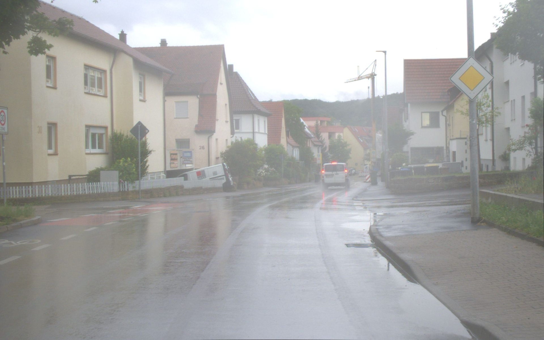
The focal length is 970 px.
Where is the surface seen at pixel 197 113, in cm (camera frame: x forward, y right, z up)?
(7043, -526, 380)

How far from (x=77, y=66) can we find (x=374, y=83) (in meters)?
27.2

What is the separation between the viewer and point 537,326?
8269 mm

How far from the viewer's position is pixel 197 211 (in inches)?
2776

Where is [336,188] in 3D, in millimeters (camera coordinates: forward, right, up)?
(67499, 4588, -1542)

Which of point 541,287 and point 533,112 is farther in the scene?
point 533,112

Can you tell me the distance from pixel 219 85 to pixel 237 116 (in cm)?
732

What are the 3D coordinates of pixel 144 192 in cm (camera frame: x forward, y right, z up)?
(3941, -508, -103)

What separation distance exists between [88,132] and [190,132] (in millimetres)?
26394

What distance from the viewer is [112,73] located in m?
48.8

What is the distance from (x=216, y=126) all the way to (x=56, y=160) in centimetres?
3063

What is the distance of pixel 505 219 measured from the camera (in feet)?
55.4

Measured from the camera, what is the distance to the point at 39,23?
18.5m

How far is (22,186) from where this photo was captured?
33449 mm

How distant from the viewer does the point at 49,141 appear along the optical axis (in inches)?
1545

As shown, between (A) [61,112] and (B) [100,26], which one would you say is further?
(B) [100,26]

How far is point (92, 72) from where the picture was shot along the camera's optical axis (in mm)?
44949

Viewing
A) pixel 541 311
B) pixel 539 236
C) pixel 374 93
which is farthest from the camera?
pixel 374 93

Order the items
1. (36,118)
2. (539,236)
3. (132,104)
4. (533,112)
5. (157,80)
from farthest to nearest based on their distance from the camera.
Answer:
1. (157,80)
2. (132,104)
3. (533,112)
4. (36,118)
5. (539,236)

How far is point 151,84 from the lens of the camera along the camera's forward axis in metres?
52.7

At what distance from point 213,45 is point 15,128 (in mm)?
42098

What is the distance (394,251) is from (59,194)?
68.8 ft

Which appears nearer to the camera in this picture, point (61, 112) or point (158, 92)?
point (61, 112)
